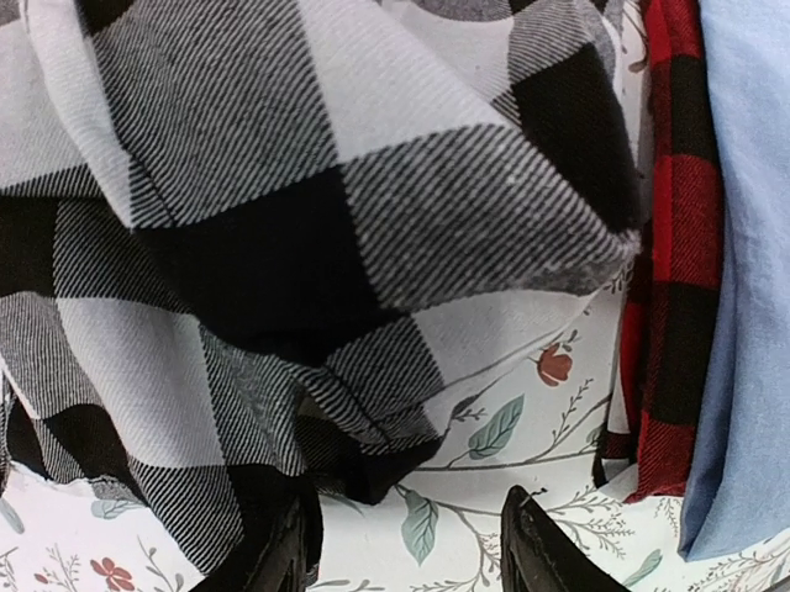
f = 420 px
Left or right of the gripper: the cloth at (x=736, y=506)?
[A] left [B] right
B
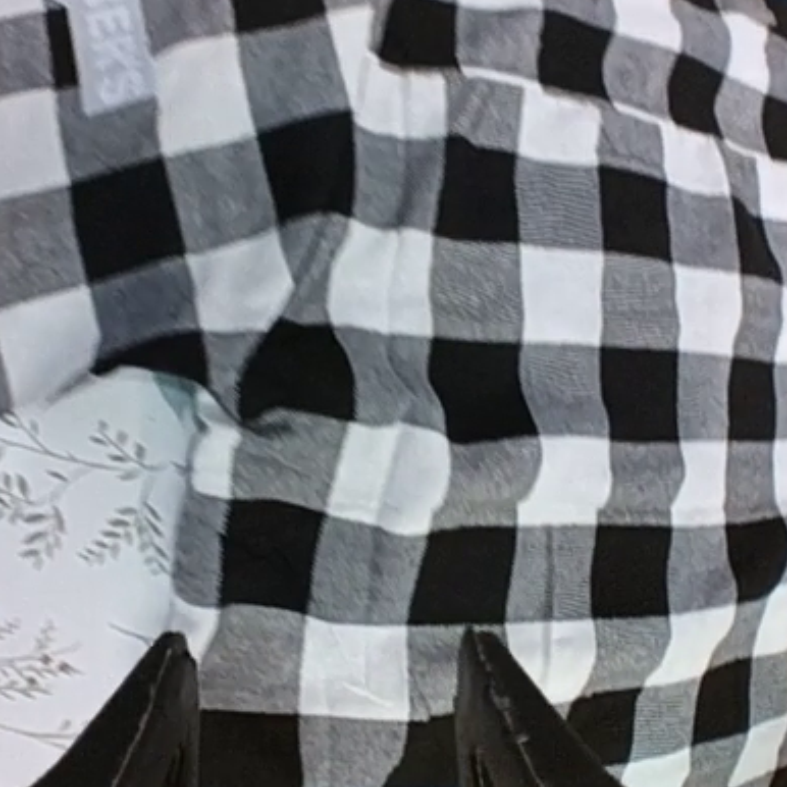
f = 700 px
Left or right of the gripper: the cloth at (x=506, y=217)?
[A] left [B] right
B
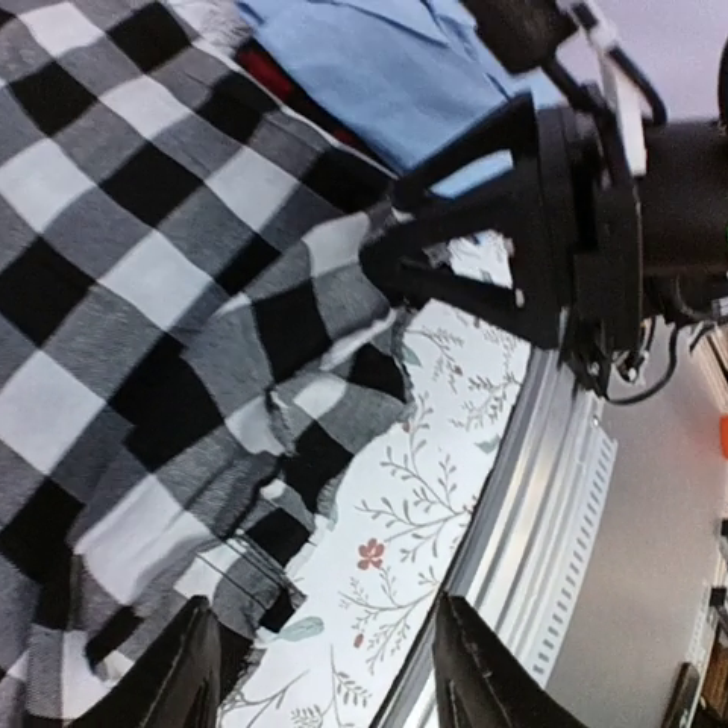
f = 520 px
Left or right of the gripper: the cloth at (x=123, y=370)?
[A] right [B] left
B
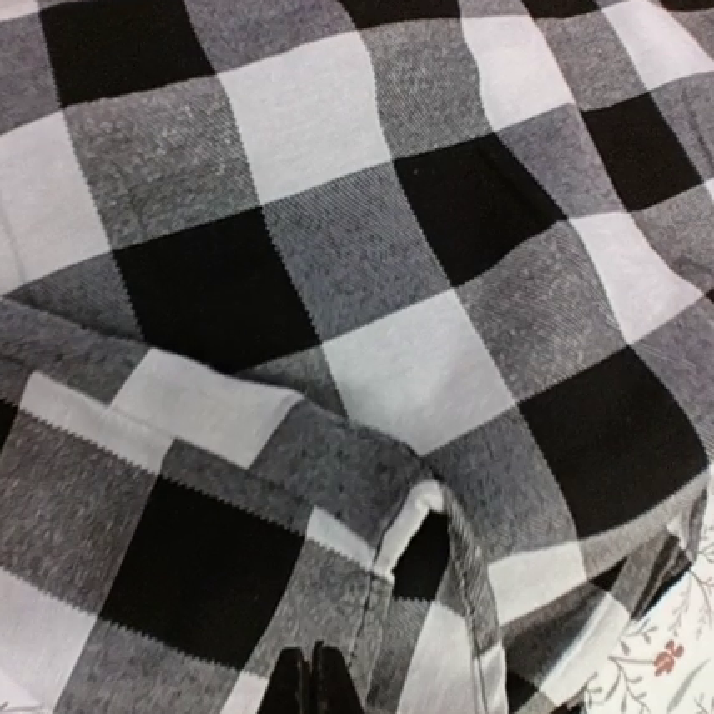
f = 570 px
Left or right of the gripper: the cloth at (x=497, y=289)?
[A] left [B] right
B
